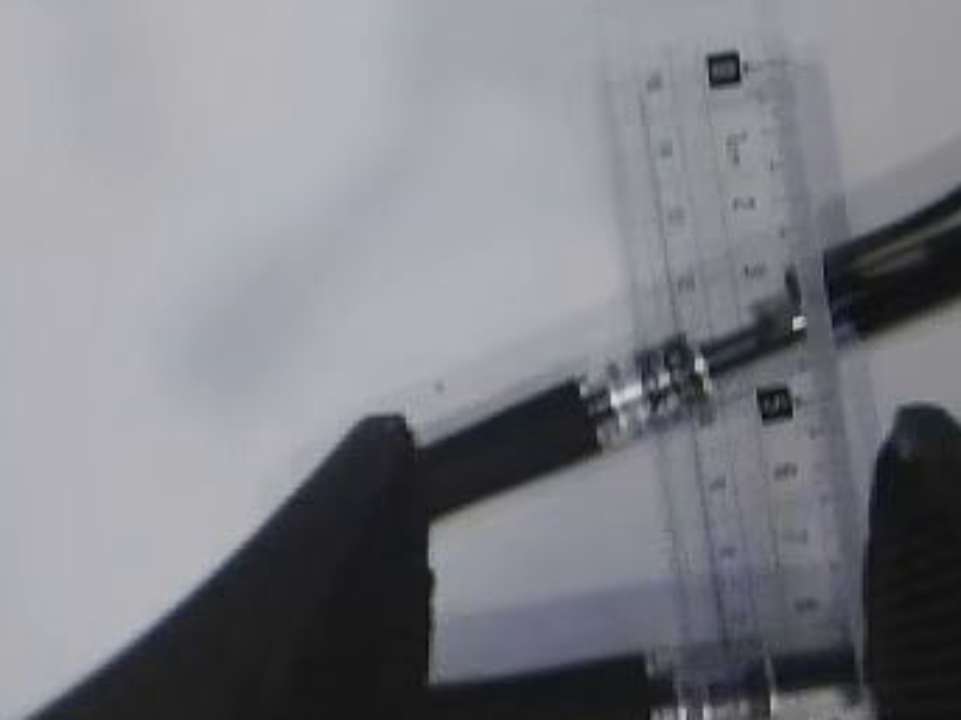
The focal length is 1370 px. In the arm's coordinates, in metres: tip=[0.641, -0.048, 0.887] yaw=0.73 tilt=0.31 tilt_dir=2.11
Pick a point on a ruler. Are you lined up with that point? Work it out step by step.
Ruler: at (757, 494)
Going straight down, the gripper lands at: (592, 248)
Error right in the picture ≈ 0.027 m
Error up in the picture ≈ -0.039 m
Picture right, in the arm's axes = (cos(yaw), sin(yaw)) = (cos(0.73), sin(0.73)) = (0.745, 0.667)
Picture up, in the arm's axes = (-sin(yaw), cos(yaw)) = (-0.667, 0.745)
Move = error right × picture right + error up × picture up = 0.027 × (0.745, 0.667) + (-0.039) × (-0.667, 0.745) = (0.046, -0.011) m
Target = tip + move = (0.641, -0.048) + (0.046, -0.011) = (0.687, -0.059) m
Length of the move = √(0.046² + (-0.011)²) = 0.047 m
Lined up (within 0.02 m)? 0.047 ≥ 0.02, so no
